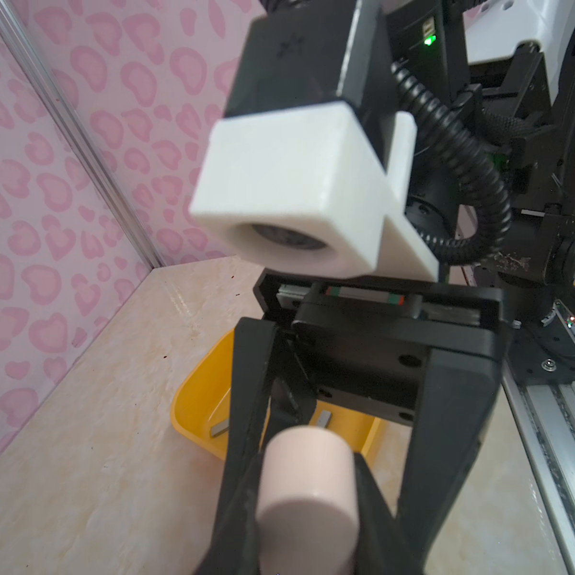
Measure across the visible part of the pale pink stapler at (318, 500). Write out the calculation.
True span ≈ 2.1 cm
Edges: (257, 500), (357, 500)
Apparent span = 357 − 257 = 100 px
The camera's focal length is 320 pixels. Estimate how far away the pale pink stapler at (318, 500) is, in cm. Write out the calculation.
Depth = focal length × true span ÷ apparent span = 320 × 2.1 ÷ 100 = 6.7 cm
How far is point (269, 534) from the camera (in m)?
0.065
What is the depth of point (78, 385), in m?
0.561
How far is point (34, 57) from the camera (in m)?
0.607
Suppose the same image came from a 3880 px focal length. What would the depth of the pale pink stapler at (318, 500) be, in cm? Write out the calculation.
Depth = focal length × true span ÷ apparent span = 3880 × 2.1 ÷ 100 = 81.5 cm
